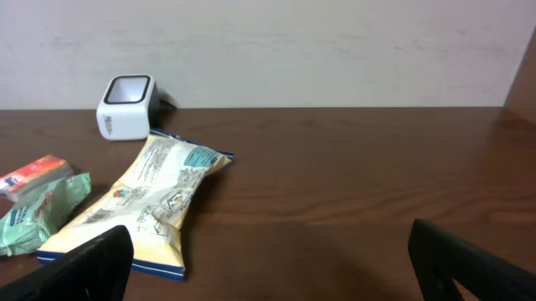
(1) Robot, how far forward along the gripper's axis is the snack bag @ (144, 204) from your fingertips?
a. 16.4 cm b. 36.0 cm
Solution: a. 16.4 cm
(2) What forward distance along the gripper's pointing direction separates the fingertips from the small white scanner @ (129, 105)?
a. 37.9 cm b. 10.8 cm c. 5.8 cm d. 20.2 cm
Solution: a. 37.9 cm
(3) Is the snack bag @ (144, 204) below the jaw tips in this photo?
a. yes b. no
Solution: b. no
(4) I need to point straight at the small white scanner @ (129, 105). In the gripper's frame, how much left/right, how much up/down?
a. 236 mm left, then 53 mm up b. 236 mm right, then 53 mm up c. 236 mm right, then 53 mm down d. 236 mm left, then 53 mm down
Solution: d. 236 mm left, then 53 mm down
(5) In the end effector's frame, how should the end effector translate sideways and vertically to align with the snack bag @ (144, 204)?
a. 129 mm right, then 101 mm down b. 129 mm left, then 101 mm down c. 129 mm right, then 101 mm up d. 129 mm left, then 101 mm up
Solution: b. 129 mm left, then 101 mm down
